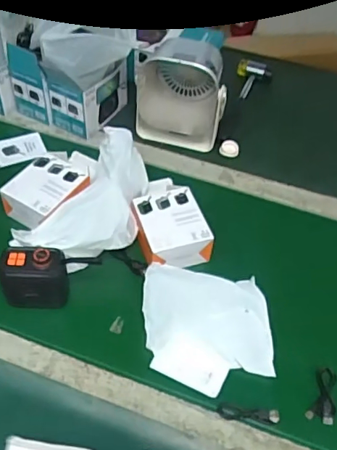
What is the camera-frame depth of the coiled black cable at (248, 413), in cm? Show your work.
Edge pixels: (217, 410), (280, 417)
True size parallel to the image plane ≈ 8.2 cm
Size in the image = √((280 - 217)² + (417 - 410)²) = 63 px
Focal length ≈ 490 px
Depth = focal length · true size / size in the image = 490 · 8.2 / 63 = 63.8 cm
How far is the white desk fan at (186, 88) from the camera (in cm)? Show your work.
Edge pixels: (180, 37), (181, 147)
True size parallel to the image plane ≈ 20.6 cm
Size in the image = √((181 - 180)² + (147 - 37)²) = 110 px
Depth = focal length · true size / size in the image = 490 · 20.6 / 110 = 91.8 cm
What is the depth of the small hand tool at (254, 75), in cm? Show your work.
Edge pixels: (245, 59), (245, 99)
True size parallel to the image plane ≈ 8.8 cm
Size in the image = 99 - 59 = 40 px
Depth = focal length · true size / size in the image = 490 · 8.8 / 40 = 107.8 cm
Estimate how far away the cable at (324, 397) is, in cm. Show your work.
Edge pixels: (325, 367), (311, 419)
True size parallel to the image plane ≈ 7.3 cm
Size in the image = √((325 - 311)² + (419 - 367)²) = 54 px
Depth = focal length · true size / size in the image = 490 · 7.3 / 54 = 66.2 cm
